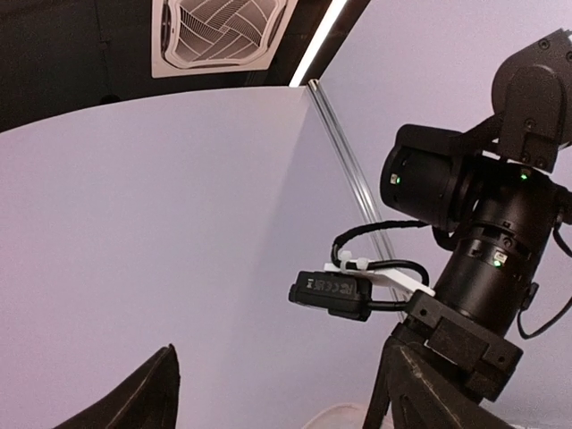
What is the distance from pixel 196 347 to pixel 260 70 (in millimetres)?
2310

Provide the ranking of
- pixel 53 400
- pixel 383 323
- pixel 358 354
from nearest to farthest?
1. pixel 53 400
2. pixel 358 354
3. pixel 383 323

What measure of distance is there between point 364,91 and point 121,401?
2.455ft

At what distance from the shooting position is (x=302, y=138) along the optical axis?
30.70 inches

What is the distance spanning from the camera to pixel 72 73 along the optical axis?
1658mm

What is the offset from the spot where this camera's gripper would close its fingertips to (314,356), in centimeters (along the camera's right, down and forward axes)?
(6.5, 25.6, 49.9)

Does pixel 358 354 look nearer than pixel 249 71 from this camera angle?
Yes

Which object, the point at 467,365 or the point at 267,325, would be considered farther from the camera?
the point at 267,325

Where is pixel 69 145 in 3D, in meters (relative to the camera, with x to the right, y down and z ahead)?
(-0.496, -0.151, 0.578)

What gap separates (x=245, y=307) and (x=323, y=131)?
502mm

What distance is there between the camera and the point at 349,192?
0.766m

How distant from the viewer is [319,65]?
237.7cm

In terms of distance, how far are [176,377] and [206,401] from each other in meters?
0.522

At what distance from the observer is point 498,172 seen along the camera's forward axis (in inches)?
6.41

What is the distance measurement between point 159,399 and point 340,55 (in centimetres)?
82.2

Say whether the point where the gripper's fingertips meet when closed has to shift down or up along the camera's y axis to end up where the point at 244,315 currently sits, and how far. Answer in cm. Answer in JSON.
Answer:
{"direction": "down", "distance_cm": 15.9}

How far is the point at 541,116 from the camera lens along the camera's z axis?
0.110 m

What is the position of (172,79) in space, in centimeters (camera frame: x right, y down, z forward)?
(-82.6, -98.4, 204.3)

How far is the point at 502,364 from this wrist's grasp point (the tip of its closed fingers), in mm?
100

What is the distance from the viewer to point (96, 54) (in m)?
1.660

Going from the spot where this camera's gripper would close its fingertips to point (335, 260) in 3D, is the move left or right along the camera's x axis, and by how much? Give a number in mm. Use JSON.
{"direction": "right", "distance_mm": 33}

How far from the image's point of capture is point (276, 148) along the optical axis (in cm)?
74.3

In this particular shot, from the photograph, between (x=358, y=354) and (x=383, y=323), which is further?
(x=383, y=323)

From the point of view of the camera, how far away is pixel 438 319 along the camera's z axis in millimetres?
124

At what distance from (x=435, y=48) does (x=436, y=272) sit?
1.499ft

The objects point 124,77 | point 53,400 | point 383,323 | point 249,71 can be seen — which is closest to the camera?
point 53,400

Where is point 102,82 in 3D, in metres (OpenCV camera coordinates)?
(-1.395, -0.985, 1.930)
